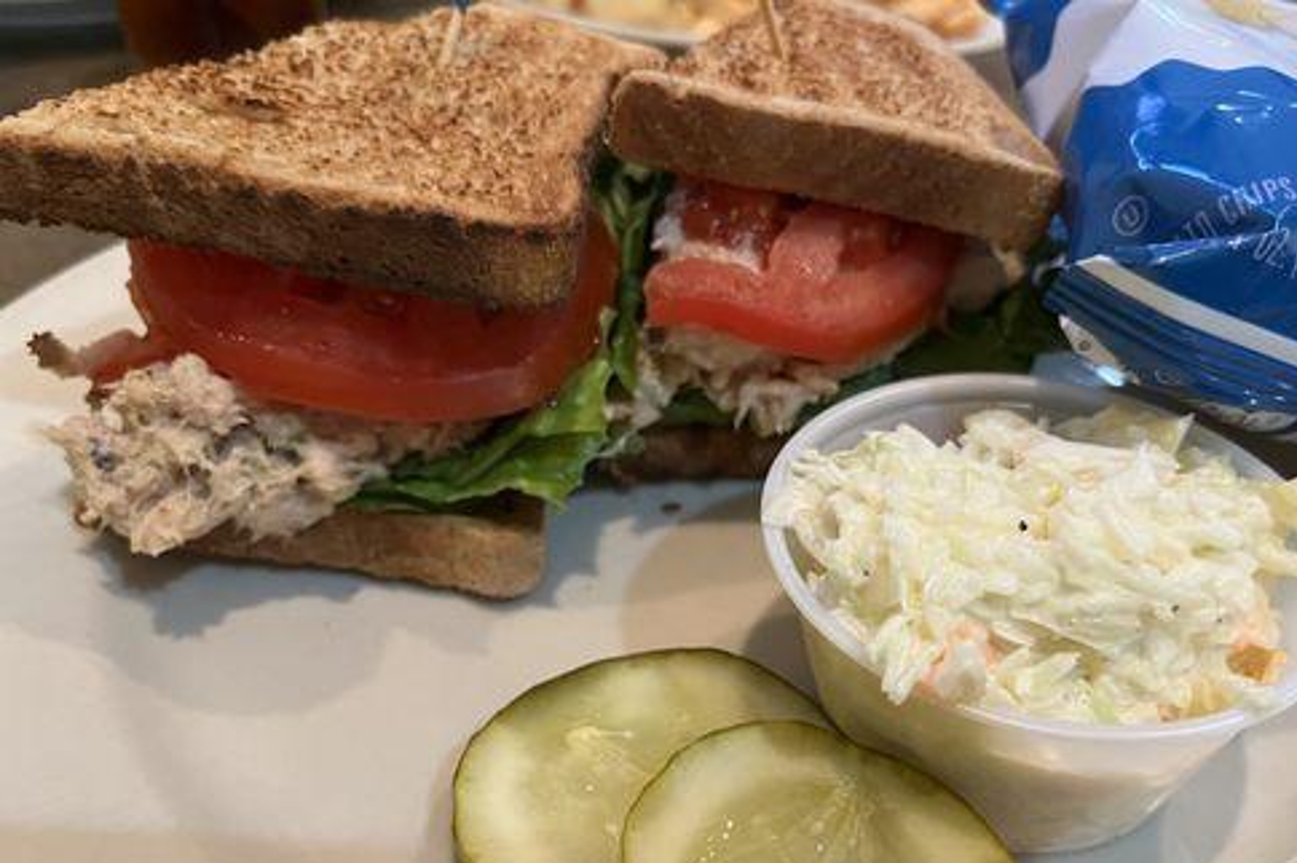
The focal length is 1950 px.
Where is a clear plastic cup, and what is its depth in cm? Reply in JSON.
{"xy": [1022, 746], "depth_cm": 22.6}
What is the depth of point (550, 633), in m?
0.28
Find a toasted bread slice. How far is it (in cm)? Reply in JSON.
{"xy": [411, 548], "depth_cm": 27.6}
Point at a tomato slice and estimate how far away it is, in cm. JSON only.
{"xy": [365, 336], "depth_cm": 26.2}
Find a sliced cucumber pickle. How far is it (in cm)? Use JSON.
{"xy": [588, 791], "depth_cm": 23.2}
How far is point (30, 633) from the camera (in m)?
0.26
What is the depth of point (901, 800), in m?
0.23
